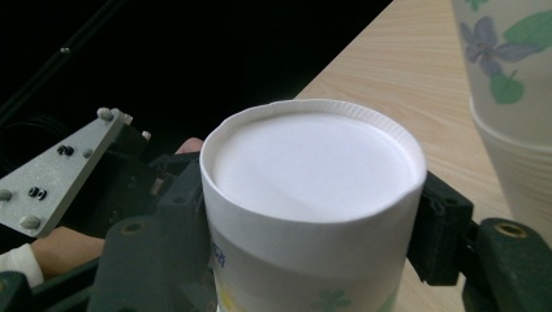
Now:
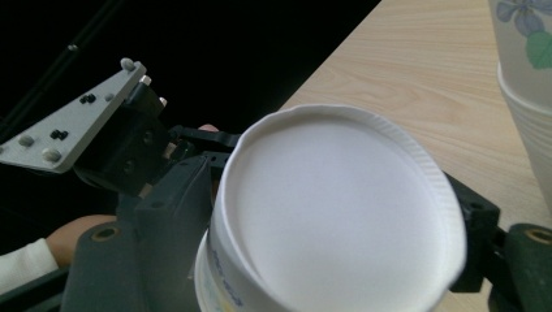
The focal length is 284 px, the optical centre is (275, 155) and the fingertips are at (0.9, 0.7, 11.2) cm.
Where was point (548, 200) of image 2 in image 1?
[515, 216]
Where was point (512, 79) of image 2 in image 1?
[480, 110]
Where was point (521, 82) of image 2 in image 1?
[487, 113]
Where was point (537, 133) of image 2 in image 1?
[500, 156]
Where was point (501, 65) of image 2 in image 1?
[472, 97]
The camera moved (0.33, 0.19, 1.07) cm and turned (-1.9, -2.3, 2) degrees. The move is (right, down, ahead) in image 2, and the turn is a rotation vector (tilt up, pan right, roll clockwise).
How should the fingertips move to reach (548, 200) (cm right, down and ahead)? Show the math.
Same point in image 1: (515, 216)
Lens distortion: small, but the parallax is too slight for a reliable depth
Depth ~ 14.6 cm
Right of the camera ~ 14.2 cm
Down from the camera ~ 2.3 cm
From the fingertips = (right, down, depth) - fingertips = (14.2, 2.3, 14.6) - (0.9, 0.7, 11.2) = (13.3, 1.6, 3.4) cm
Between the fingers? no
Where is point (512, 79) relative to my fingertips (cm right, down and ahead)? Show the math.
Same point in image 1: (480, 110)
Lens distortion: small
Without the rotation = (480, 110) rotated by (1.9, 2.3, -2) degrees = (497, 91)
Disparity in x = 497 - 512 = -15 px
Pixels from centre = 497 - 275 = 222 px
Depth = (focal length * move right - pixels from centre * move ahead) / disparity = (284 * 0.33 - 222 * 1.07) / (-15) = (93.72 - 237.54) / (-15) = -143.82 / (-15) = 9.6 cm
Right of the camera = (x - centre x) * depth / focal length = (512 - 275) * 9.6 / 284 = 8.0 cm
Down from the camera = (y - centre y) * depth / focal length = (79 - 155) * 9.6 / 284 = -2.6 cm
From the fingertips = (right, down, depth) - fingertips = (8.0, -2.6, 9.6) - (0.9, 0.7, 11.2) = (7.1, -3.3, -1.6) cm
Between the fingers? no
